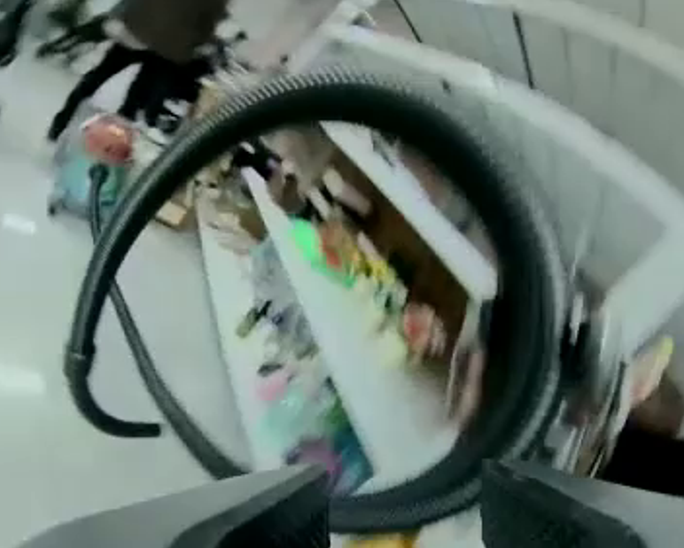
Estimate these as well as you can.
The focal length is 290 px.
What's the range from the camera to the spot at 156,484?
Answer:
71 cm
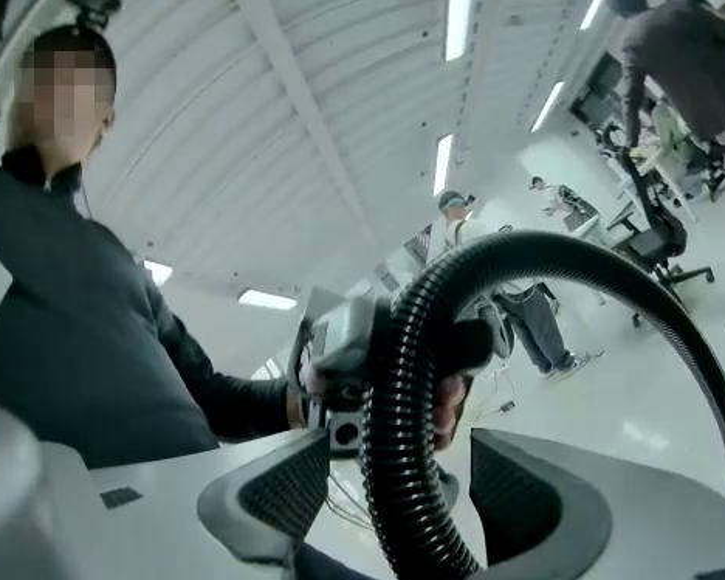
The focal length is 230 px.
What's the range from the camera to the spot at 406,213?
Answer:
436 cm
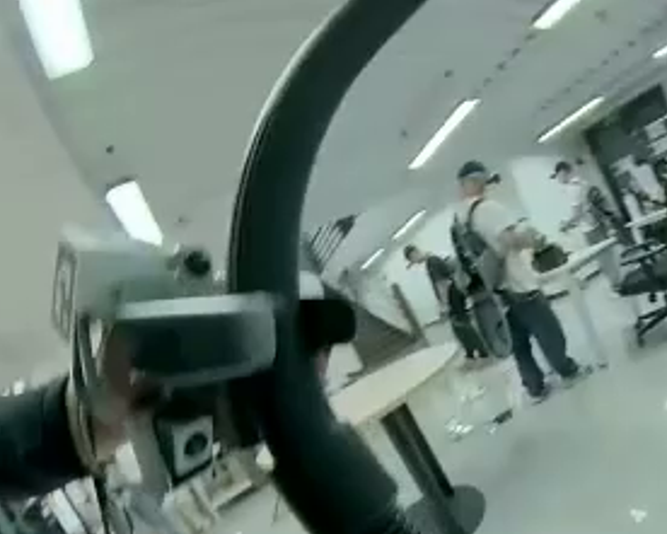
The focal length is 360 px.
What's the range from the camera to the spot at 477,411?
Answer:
258 cm
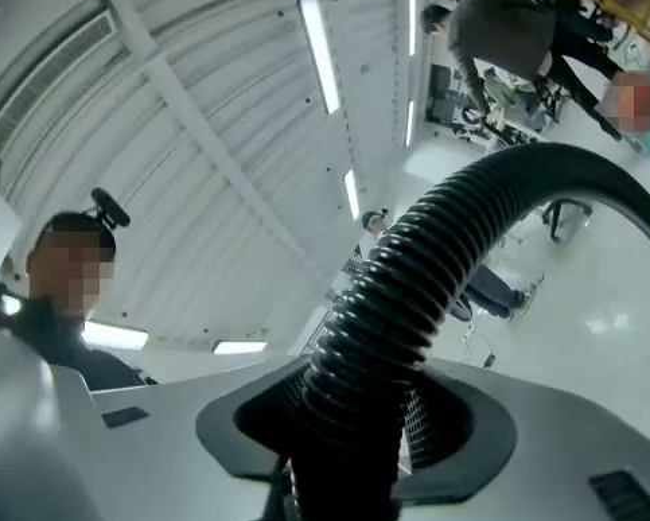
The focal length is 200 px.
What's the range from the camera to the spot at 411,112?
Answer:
367 cm
